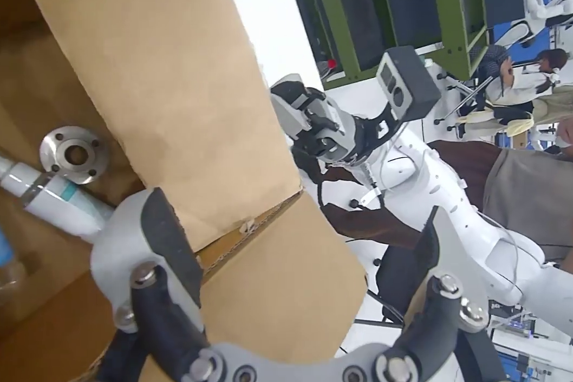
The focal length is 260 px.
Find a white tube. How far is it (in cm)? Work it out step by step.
Location: (46, 189)
Opposite edges: (29, 212), (49, 174)
Size in the image = √((49 - 29)² + (212 - 174)²) = 43 px
Physical size ≈ 3.5 cm
Distance from the camera = focal length · physical size / size in the image = 260 · 3.5 / 43 = 21.2 cm
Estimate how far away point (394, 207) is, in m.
0.439
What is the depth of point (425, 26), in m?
1.019
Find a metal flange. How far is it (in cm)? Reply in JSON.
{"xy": [75, 154], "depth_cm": 23.8}
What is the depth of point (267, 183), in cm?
23.6
